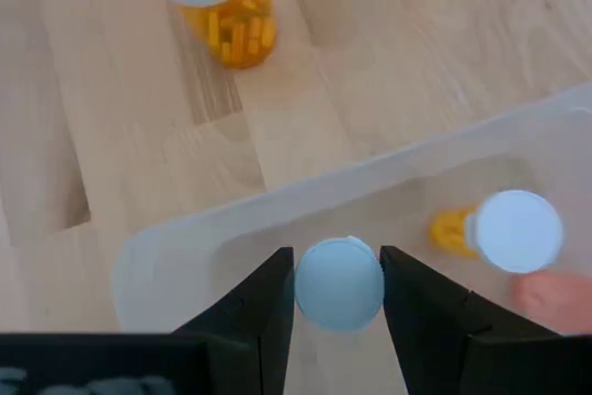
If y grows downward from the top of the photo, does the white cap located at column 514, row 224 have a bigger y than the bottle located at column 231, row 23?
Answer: yes
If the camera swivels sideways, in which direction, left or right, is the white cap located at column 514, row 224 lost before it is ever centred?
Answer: left
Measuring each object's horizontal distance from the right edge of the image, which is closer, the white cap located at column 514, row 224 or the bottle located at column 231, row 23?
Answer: the white cap
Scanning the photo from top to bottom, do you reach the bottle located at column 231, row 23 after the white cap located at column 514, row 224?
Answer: no
